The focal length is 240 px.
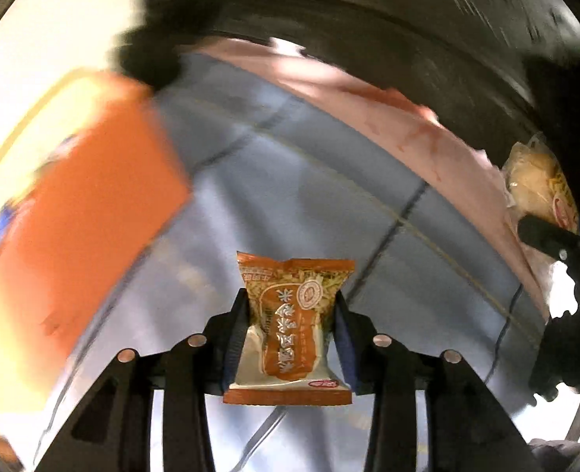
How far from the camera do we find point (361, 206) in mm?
202

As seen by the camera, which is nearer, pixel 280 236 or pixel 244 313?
pixel 244 313

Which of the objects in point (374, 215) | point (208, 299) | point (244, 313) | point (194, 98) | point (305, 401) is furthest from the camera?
point (194, 98)

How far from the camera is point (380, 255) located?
184 mm

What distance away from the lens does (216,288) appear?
0.174 meters

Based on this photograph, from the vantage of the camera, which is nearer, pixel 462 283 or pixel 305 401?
pixel 305 401

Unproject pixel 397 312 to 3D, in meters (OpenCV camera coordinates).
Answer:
(0.081, 0.058, 0.165)

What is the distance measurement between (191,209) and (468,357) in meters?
0.278

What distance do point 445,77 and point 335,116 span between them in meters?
0.145

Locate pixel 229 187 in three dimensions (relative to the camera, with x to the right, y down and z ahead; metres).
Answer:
(-0.055, -0.044, 0.212)

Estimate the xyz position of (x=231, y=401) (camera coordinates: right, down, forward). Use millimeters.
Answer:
(-23, 66, 78)

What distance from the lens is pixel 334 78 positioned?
286mm

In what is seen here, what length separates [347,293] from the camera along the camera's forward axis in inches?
6.81

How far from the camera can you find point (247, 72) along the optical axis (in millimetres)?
301

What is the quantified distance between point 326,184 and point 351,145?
61 millimetres

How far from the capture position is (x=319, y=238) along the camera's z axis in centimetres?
19.1

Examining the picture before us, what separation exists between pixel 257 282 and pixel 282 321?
0.81 inches

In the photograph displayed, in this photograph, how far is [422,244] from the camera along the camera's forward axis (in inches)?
7.36

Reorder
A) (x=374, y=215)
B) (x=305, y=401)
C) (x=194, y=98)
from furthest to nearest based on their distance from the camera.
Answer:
1. (x=194, y=98)
2. (x=374, y=215)
3. (x=305, y=401)

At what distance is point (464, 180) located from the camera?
0.219 m

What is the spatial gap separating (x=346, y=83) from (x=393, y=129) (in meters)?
0.102

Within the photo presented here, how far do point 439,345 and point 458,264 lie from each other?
75mm

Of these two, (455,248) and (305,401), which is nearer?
(305,401)
